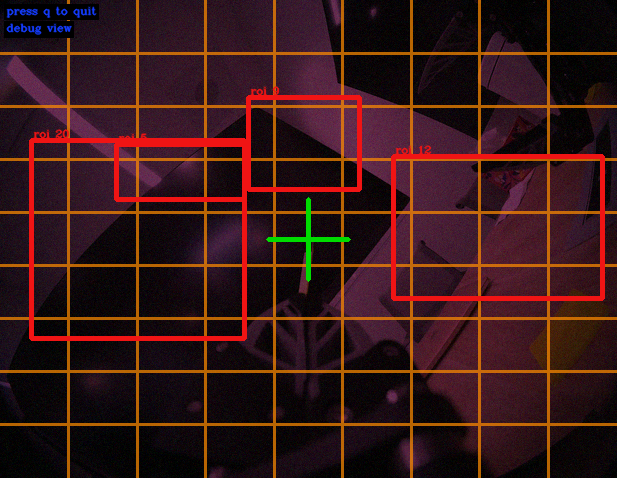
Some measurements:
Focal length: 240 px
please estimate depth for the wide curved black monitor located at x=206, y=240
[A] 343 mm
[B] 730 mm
[A]
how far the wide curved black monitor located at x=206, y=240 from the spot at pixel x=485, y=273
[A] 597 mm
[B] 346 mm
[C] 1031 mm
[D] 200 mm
[A]
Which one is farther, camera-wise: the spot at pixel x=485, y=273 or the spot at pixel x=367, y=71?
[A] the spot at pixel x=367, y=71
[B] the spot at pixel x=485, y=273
[A]
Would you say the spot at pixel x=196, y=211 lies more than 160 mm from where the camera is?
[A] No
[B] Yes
[B]
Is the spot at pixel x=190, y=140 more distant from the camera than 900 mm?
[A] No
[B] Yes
[B]
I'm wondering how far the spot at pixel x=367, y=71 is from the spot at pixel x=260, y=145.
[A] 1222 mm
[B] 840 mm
[A]
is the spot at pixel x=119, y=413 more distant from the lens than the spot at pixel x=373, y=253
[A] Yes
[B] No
[B]
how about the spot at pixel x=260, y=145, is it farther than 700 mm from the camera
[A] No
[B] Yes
[A]
